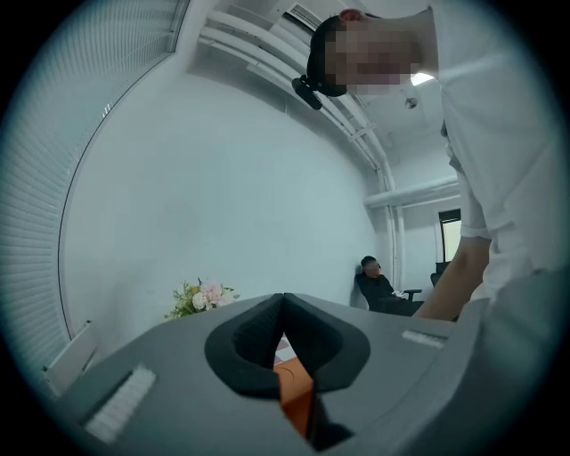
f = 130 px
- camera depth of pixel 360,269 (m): 1.667
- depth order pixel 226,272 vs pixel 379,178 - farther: pixel 379,178
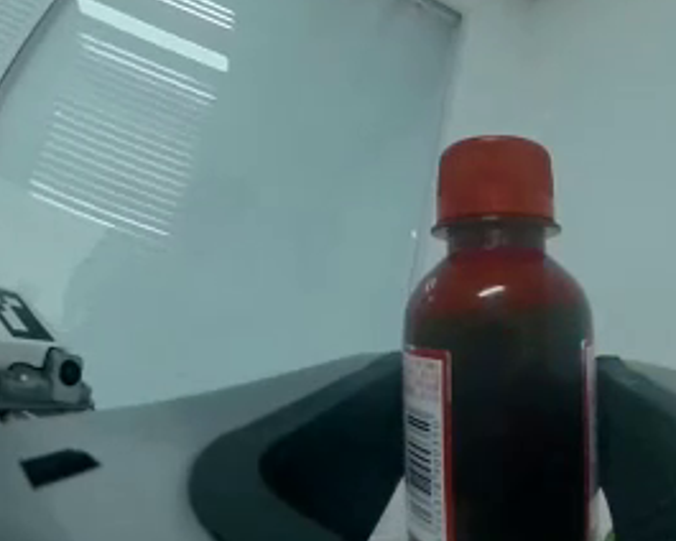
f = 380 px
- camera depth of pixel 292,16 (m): 0.966
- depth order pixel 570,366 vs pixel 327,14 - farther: pixel 327,14
